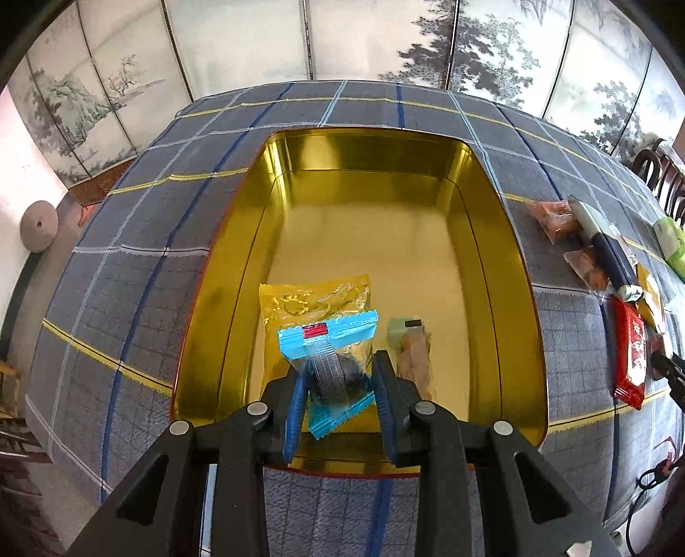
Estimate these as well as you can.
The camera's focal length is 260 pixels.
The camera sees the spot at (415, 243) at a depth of 0.189 m.
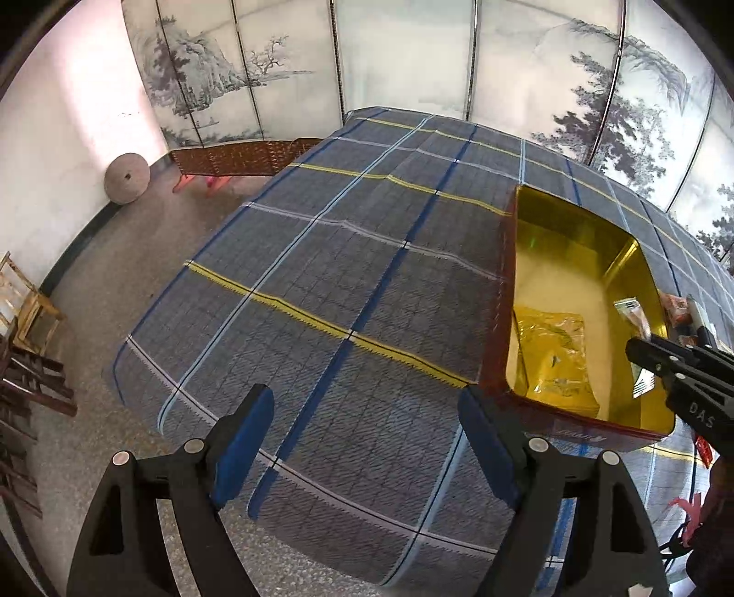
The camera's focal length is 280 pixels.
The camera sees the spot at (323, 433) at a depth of 0.171 m.
